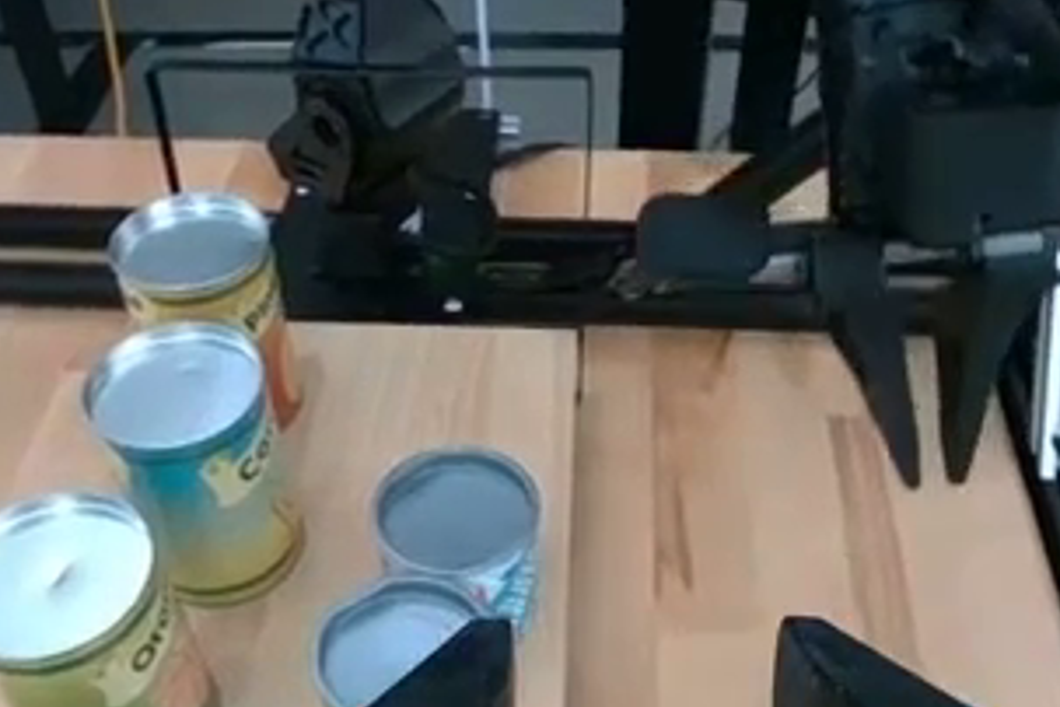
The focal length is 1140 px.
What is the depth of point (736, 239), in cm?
36.5
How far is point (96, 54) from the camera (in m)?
2.418
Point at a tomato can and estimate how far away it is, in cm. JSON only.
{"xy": [194, 257], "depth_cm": 47.6}
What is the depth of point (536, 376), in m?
0.566
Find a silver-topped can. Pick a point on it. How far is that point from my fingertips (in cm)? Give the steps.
Where the fingertips would meet: pixel (640, 661), depth ~ 11.0 cm
Silver-topped can: pixel (460, 498), depth ~ 44.5 cm
Forward = object depth - fingertip depth = 44.5 - 11.0 = 33.5 cm
Right of the fingertips ~ -4.0 cm
Down from the fingertips ~ -0.5 cm
Straight-line distance = sqrt(forward**2 + right**2 + down**2) = sqrt(33.5**2 + (-4.0)**2 + (-0.5)**2) = 33.7 cm
